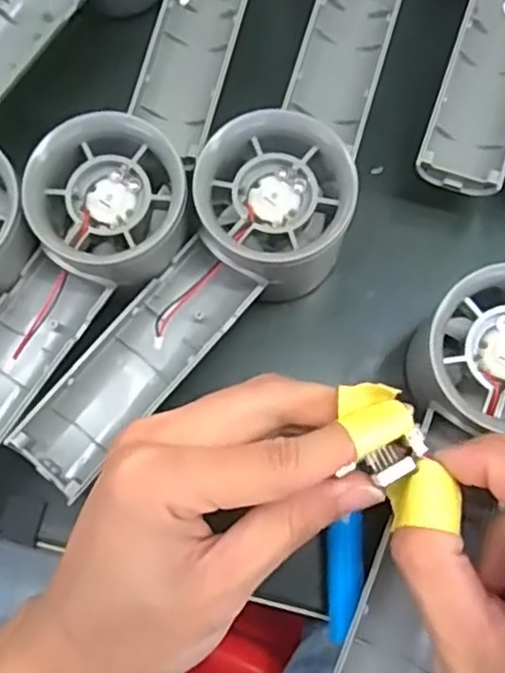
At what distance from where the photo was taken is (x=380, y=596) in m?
0.239

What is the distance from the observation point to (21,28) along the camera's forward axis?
0.290 meters

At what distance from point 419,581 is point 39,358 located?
0.159 meters

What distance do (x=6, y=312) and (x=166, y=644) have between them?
5.36 inches

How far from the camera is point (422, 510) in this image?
208 millimetres

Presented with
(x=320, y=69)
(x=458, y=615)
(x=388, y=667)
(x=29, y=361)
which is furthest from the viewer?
(x=320, y=69)

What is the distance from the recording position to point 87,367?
0.836 feet

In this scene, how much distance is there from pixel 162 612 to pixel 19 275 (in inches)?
5.35

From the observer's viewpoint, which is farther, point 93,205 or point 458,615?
point 93,205

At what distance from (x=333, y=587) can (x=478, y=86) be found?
213mm

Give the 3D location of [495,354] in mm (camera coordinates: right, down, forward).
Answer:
(84, 6, 235)

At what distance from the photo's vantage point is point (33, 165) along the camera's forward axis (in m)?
0.243

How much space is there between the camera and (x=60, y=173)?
0.819ft

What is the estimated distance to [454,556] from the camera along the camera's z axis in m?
0.201

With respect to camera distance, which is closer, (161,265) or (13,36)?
(161,265)

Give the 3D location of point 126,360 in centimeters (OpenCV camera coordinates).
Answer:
(-4.8, 0.9, 25.8)

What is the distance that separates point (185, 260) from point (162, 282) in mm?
13

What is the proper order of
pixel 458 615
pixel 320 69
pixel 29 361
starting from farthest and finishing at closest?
pixel 320 69 → pixel 29 361 → pixel 458 615

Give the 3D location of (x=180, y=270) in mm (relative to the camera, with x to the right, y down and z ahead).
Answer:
(-28, -26, 263)

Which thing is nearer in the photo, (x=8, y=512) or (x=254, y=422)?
(x=254, y=422)

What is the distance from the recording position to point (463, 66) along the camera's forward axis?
28.7 cm

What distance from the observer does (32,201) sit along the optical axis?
0.243 meters

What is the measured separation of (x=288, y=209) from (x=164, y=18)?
0.107 m
